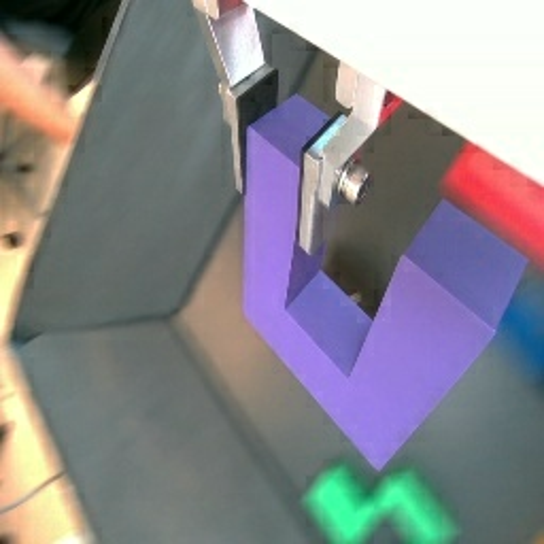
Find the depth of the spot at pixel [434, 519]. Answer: Roughly 34.1 centimeters from the viewpoint.
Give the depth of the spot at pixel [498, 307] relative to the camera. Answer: 9.5 centimeters or so.
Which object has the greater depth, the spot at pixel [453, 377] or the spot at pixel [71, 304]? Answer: I think the spot at pixel [71, 304].
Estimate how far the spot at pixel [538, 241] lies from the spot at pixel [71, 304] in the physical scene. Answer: Approximately 54.6 centimeters.
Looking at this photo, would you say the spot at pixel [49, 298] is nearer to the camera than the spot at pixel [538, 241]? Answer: no
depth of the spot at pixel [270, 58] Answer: Roughly 42.5 centimeters from the viewpoint.
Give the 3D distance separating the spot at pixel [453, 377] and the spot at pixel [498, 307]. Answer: 2.5 centimeters
